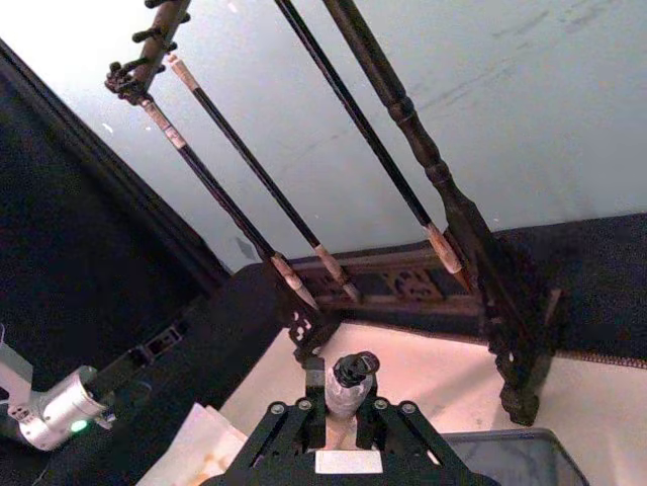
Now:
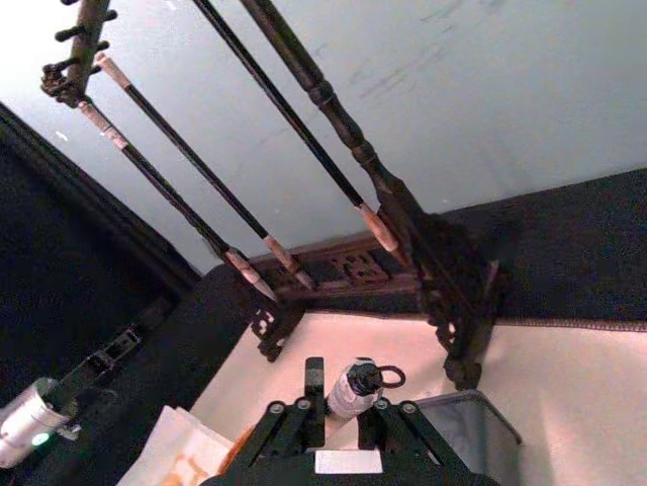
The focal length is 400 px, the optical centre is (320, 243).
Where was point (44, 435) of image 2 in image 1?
[83, 423]
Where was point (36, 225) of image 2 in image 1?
[79, 213]
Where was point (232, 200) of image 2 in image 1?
[287, 208]
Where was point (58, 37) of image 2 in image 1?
[134, 39]
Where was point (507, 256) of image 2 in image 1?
[569, 285]
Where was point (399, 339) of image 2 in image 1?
[446, 361]
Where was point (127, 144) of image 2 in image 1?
[185, 144]
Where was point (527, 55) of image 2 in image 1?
[607, 76]
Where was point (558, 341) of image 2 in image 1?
[629, 382]
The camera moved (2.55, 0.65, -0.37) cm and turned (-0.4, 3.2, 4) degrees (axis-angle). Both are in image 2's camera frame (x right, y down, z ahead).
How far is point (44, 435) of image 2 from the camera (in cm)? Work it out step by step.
In image 1: (83, 423)
Lens distortion: small
Without the rotation = (83, 423) rotated by (0.4, -3.2, -4) degrees = (66, 443)
Parallax in x = 66 − 44 = 22 px
Pixels from centre = 66 − 320 = -254 px
Depth = (focal length × move right − pixels from centre × move ahead) / parallax = (400 × 2.55 − (-254) × (-0.37)) / 22 = (1020 − 93.98) / 22 = 926.02 / 22 = 42.1 cm
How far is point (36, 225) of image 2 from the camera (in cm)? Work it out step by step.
In image 1: (79, 213)
Lens distortion: small
Without the rotation = (79, 213) rotated by (0.4, -3.2, -4) degrees = (46, 227)
Parallax in x = 46 − 36 = 10 px
Pixels from centre = 46 − 320 = -274 px
Depth = (focal length × move right − pixels from centre × move ahead) / parallax = (400 × 2.55 − (-274) × (-0.37)) / 10 = (1020 − 101.38) / 10 = 918.62 / 10 = 91.9 cm
